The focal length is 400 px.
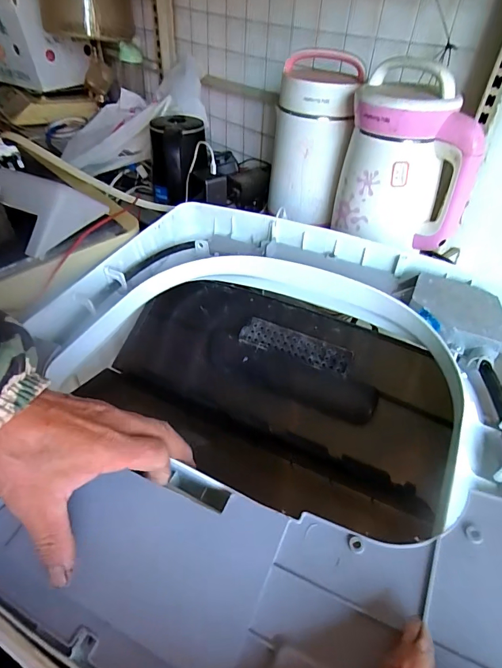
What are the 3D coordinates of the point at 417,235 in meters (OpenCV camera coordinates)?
(0.292, -0.173, 0.701)

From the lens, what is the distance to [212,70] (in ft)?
3.515

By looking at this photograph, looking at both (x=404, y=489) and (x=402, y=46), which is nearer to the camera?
(x=404, y=489)

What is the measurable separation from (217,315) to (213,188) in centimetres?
26.6

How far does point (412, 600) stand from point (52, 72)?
5.112 feet

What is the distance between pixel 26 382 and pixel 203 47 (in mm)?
1075

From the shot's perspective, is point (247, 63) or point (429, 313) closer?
point (429, 313)

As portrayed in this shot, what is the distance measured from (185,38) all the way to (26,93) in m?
0.601

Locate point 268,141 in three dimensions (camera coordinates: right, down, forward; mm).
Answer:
(47, -513, 1060)

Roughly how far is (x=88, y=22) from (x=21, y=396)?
1.234 metres

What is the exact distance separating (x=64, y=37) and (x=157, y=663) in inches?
57.85

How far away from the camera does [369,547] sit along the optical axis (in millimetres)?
276

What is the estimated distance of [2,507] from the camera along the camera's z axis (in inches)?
12.91

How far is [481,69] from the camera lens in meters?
0.661

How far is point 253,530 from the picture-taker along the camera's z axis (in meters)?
0.295

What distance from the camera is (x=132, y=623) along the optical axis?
0.267 meters

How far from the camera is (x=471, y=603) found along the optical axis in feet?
0.803

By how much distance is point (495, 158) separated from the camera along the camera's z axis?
28.27 inches

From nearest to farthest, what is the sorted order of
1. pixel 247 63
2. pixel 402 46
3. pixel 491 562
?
1. pixel 491 562
2. pixel 402 46
3. pixel 247 63

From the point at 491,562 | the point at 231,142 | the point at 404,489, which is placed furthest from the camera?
the point at 231,142

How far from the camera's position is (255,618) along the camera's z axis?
261 millimetres

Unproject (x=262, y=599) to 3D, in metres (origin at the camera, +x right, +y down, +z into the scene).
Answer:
(0.008, 0.178, 0.268)

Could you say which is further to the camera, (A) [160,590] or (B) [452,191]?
(B) [452,191]
